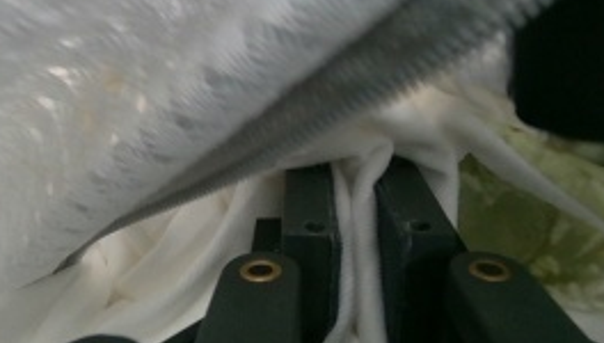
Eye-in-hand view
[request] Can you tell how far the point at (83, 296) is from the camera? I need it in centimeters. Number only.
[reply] 11
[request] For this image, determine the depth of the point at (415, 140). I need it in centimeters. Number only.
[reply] 10
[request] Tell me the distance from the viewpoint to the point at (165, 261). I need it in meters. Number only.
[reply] 0.11
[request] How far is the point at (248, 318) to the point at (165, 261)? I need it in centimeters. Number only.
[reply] 6
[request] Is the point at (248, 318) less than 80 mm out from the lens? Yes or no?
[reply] Yes
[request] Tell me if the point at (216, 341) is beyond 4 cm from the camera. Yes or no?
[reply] Yes
